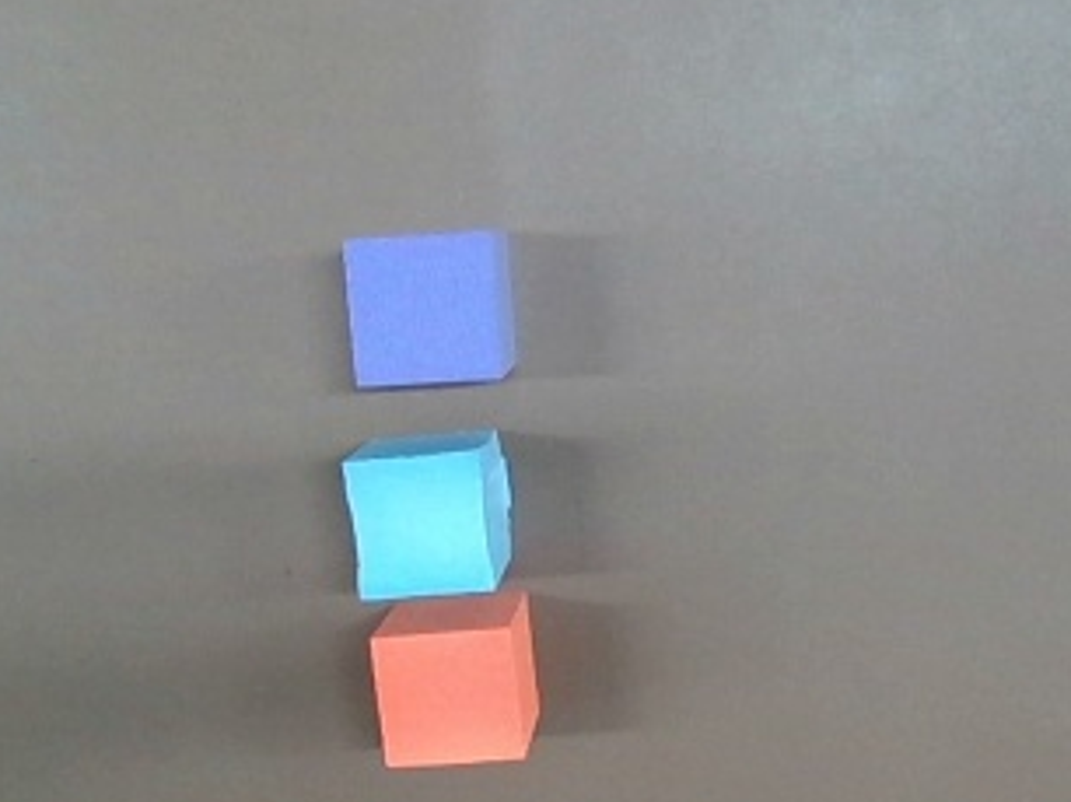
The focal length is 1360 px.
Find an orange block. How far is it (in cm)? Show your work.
Pixel: (456, 684)
Edges: (374, 688), (534, 672)
Size in the image = √((534 - 374)² + (688 - 672)²) = 161 px
Physical size ≈ 6.9 cm
Distance from the camera = focal length × physical size / size in the image = 1360 × 6.9 / 161 = 58.3 cm
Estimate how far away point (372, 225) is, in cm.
59.7
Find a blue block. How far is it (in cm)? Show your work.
Pixel: (425, 499)
Edges: (423, 439), (436, 592)
Size in the image = √((436 - 423)² + (592 - 439)²) = 154 px
Physical size ≈ 6.5 cm
Distance from the camera = focal length × physical size / size in the image = 1360 × 6.5 / 154 = 57.4 cm
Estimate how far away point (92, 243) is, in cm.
60.1
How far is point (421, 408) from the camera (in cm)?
61.4
